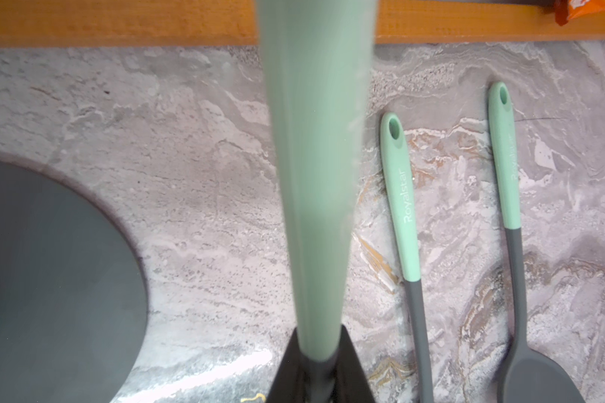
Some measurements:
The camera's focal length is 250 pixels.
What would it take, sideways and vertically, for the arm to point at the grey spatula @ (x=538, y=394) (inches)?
7.9 inches to the right and 6.5 inches down to line up with the grey spatula @ (x=538, y=394).
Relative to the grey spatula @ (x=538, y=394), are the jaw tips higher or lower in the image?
The jaw tips are higher in the image.
